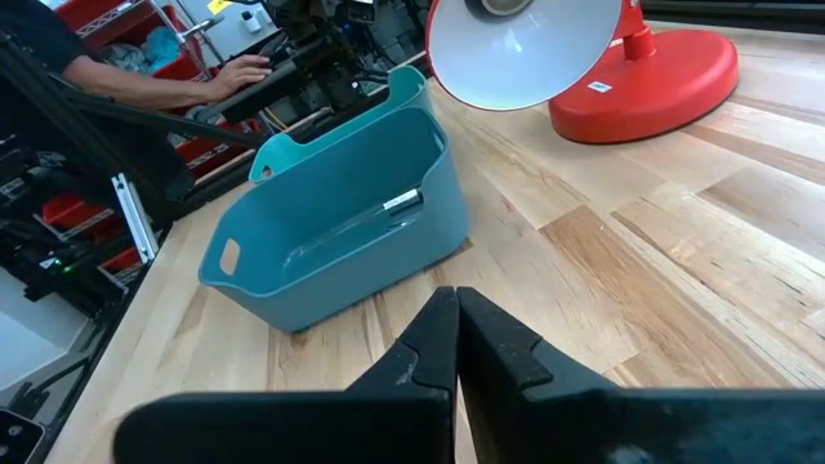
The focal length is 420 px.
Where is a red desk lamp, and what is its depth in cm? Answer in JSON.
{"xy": [517, 49], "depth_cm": 29.1}
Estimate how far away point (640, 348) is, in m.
0.21
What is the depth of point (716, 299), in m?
0.21
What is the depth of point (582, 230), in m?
0.29
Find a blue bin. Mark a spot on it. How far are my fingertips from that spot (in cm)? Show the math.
Where the fingertips would meet: at (458, 304), depth: about 10.9 cm
Blue bin: at (351, 221), depth: about 42.1 cm
Ahead = object depth - fingertip depth = 42.1 - 10.9 = 31.2 cm
Right of the fingertips: about -7.8 cm
Down from the fingertips: about -3.1 cm
Straight-line distance = sqrt(ahead^2 + right^2 + down^2) = sqrt(31.2^2 + (-7.8)^2 + (-3.1)^2) = 32.3 cm
